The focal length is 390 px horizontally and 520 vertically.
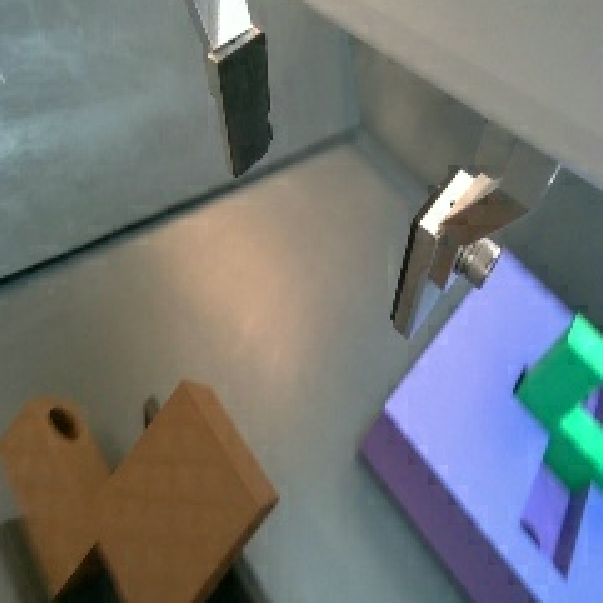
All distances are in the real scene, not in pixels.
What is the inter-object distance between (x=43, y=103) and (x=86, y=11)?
0.072 metres

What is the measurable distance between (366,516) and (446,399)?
3.40 inches

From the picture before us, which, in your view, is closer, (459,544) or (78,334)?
(459,544)

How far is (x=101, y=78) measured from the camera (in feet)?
1.079

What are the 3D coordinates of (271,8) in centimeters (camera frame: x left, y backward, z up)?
(3.5, -45.2, 25.5)

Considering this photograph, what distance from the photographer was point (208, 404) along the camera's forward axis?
19.6 cm

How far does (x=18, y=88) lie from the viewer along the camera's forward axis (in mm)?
291

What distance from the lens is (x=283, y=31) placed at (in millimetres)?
465

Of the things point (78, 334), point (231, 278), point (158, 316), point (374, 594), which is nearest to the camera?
point (374, 594)

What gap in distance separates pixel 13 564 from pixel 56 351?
12.3cm

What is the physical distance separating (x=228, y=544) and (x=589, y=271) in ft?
1.464

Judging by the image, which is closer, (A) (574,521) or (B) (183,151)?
(A) (574,521)

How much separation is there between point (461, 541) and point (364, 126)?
0.429 meters

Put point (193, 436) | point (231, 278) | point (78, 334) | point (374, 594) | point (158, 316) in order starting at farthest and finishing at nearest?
point (231, 278)
point (158, 316)
point (78, 334)
point (374, 594)
point (193, 436)

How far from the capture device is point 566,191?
427 millimetres

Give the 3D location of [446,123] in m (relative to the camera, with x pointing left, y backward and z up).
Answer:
(-0.181, -0.485, 0.166)

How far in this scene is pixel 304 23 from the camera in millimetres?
486

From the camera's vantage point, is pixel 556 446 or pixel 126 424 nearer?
pixel 126 424

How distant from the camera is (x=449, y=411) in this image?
0.279 m

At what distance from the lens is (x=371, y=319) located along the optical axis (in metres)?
0.381

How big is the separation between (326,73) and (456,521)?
0.430m

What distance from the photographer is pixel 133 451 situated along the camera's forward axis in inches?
7.39

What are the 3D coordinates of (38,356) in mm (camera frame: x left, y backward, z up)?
(185, -271, -29)
